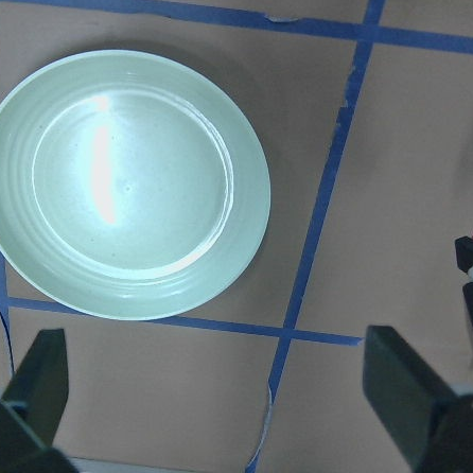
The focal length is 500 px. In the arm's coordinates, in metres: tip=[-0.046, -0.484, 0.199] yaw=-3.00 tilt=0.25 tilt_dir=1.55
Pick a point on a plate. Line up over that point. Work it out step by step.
Plate: pixel (124, 178)
Spot straight below the gripper: (213, 150)
Gap right in the picture ≈ -0.061 m
Gap up in the picture ≈ -0.021 m
Picture right, in the arm's axes = (cos(yaw), sin(yaw)) = (cos(-3.00), sin(-3.00)) = (-0.990, -0.141)
Picture up, in the arm's axes = (-sin(yaw), cos(yaw)) = (0.141, -0.990)
Move = gap right · picture right + gap up · picture up = -0.061 · (-0.990, -0.141) + (-0.021) · (0.141, -0.990) = (0.057, 0.029) m
Target = tip + move = (-0.046, -0.484) + (0.057, 0.029) = (0.011, -0.455) m
Distance to move = √(0.057² + 0.029²) = 0.064 m
Already lined up (within 0.02 m)? 0.064 ≥ 0.02, so no
